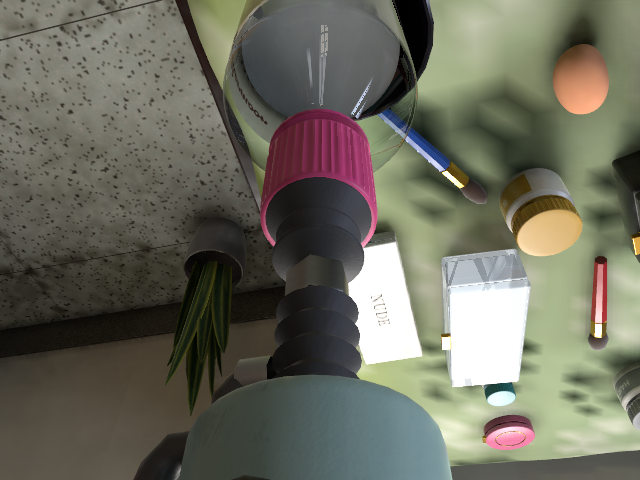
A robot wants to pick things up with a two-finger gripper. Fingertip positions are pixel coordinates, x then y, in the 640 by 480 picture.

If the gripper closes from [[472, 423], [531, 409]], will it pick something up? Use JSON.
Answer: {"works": false, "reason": "slips"}

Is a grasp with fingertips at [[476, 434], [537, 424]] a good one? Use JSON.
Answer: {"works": true}

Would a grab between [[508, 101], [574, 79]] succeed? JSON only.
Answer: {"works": false, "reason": "finger_hits_object"}

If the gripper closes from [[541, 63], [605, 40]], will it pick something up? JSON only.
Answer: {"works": true}

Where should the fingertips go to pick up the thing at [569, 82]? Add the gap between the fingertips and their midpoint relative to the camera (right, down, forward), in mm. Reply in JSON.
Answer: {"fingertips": [[535, 83], [612, 61]], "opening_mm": 59, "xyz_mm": [203, -134, 426]}

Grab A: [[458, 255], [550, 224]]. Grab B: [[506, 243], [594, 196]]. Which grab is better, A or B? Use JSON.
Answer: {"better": "B", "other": "finger_hits_object"}

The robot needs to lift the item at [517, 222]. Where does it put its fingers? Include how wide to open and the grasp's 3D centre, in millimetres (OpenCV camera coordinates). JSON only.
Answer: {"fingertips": [[495, 229], [583, 191]], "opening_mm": 82, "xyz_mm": [201, -27, 491]}

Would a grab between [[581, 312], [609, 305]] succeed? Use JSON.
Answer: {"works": true}

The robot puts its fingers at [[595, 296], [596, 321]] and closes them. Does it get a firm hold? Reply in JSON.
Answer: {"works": false, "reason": "too_narrow"}

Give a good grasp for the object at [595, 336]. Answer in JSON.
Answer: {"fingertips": [[579, 305], [612, 299]]}

